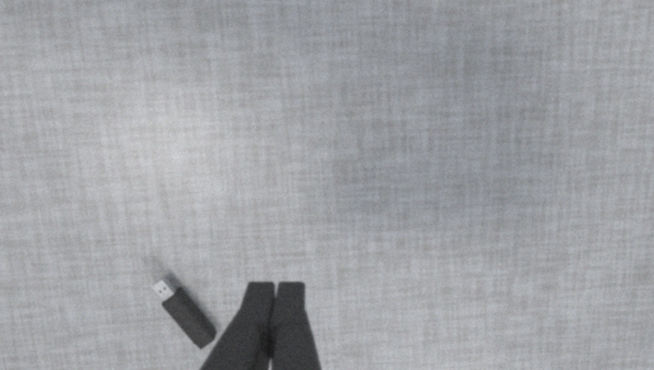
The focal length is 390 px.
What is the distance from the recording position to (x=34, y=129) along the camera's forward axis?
22.3 centimetres

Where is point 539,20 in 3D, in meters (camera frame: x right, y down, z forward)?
(0.125, -0.097, 0.235)

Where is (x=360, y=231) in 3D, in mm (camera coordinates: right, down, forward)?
(21, 29, 251)

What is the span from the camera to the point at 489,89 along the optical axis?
9.47 inches

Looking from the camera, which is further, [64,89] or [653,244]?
[653,244]

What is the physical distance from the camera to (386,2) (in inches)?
8.89

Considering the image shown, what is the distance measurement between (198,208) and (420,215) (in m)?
0.14

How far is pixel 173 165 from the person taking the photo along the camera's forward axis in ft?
0.77

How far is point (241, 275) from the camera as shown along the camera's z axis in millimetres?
251

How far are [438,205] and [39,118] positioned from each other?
0.25 metres

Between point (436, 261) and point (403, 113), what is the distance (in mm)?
98

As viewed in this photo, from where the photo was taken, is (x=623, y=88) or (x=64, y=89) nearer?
(x=64, y=89)

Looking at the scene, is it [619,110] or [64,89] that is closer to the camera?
[64,89]

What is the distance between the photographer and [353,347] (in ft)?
0.88

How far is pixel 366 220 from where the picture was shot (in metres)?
0.25

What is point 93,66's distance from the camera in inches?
8.64

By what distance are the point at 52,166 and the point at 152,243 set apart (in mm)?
75
